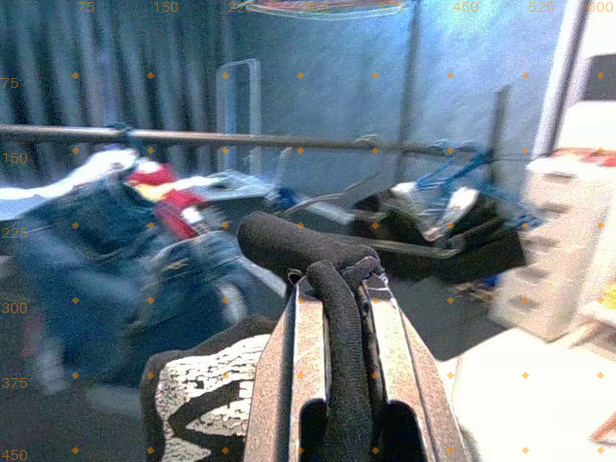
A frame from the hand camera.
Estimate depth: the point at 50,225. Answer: approximately 515 millimetres
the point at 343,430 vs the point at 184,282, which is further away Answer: the point at 184,282
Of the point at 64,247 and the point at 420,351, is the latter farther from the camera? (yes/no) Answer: no
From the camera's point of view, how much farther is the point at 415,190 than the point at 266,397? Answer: approximately 760 millimetres
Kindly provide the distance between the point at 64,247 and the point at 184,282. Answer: approximately 182 millimetres
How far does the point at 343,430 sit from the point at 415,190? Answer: approximately 800 millimetres
